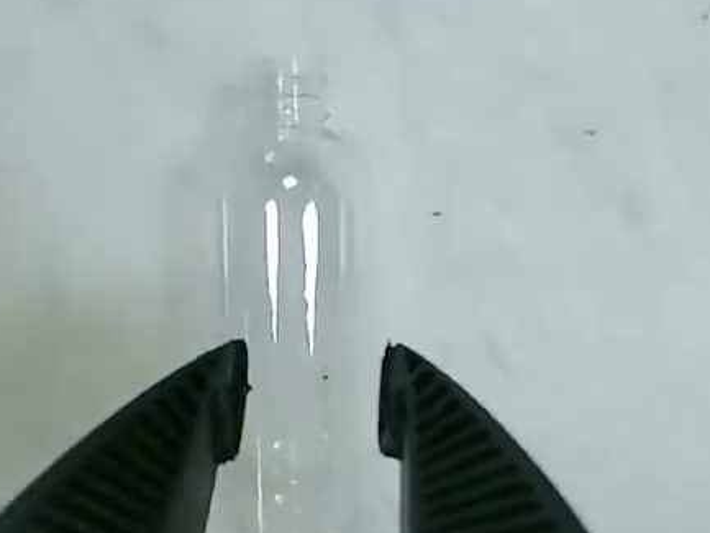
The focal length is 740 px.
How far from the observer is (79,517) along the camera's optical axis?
0.294 ft

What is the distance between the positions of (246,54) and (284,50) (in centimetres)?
1.1

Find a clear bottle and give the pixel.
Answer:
(297,266)

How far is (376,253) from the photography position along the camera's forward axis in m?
0.212

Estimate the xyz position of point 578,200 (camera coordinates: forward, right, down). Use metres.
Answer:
(0.210, 0.061, -0.018)

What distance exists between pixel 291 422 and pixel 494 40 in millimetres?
122

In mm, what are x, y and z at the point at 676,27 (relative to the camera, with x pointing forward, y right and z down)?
(208, 86, -64)

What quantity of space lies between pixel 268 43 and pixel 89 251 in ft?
0.263

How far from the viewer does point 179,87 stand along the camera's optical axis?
21.4 cm

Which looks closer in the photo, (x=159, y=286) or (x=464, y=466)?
(x=464, y=466)

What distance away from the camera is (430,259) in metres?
0.211

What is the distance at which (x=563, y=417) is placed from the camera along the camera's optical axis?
0.211m

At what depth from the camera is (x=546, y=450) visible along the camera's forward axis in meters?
0.211

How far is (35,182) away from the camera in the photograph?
0.709 ft

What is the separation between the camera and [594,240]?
21.0 centimetres

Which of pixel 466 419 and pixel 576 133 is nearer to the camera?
pixel 466 419

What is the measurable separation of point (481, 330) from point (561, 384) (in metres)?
0.027
